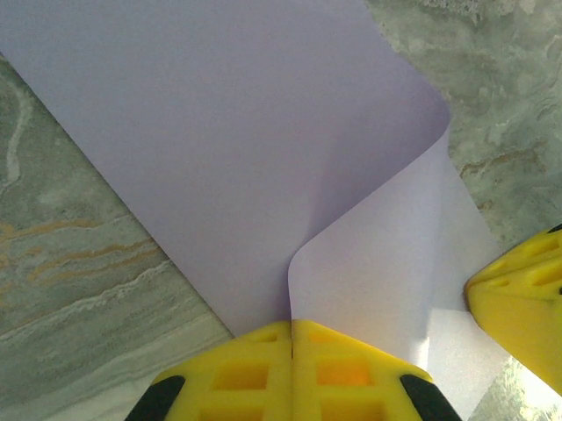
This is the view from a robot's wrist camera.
Need depth of the spot at pixel (269, 185) from the camera. (Unit: cm) Answer: Looks like 9.9 cm.
Please tell me the depth of the spot at pixel (277, 325) as seen from the camera. (Unit: cm) Answer: About 8.5 cm from the camera.
nearer the camera? the spot at pixel (301, 55) or the spot at pixel (140, 372) Answer: The spot at pixel (140, 372) is closest.
camera to the spot at pixel (317, 18) distance pls
(Unit: cm) Answer: That's 10.7 cm.
Find which of the spot at pixel (420, 286) and the spot at pixel (193, 82) lies farther from the camera. Answer: The more distant is the spot at pixel (420, 286).
Give the 3D distance separating the spot at pixel (193, 82) and the spot at pixel (140, 372). (Unit: cm) Answer: 7.5 cm or so.
